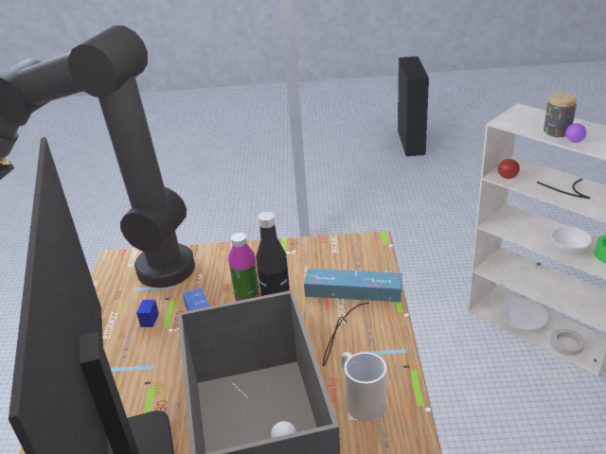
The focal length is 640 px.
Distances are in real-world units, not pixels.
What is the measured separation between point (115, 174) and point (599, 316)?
2587 mm

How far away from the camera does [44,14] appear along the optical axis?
14.120 ft

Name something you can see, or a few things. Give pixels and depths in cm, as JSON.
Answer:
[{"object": "block", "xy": [148, 313], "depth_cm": 128.8}]

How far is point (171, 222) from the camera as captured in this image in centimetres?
136.0

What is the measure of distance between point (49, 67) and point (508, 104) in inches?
130.99

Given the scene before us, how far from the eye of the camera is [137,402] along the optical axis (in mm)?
1147

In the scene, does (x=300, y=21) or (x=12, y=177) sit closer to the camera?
(x=12, y=177)

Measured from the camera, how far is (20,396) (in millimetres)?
551

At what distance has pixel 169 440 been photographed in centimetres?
106.2

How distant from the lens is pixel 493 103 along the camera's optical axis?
13.267ft

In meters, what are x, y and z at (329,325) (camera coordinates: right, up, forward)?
(0.052, -0.197, 1.277)

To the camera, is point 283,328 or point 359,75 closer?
point 283,328

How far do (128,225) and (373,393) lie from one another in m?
0.630

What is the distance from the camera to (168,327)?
4.282 ft

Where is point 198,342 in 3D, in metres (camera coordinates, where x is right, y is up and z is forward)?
(-0.183, -0.202, 1.119)

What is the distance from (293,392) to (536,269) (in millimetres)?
1500

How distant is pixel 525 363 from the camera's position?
7.362 feet

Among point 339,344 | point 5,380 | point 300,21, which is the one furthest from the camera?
point 300,21
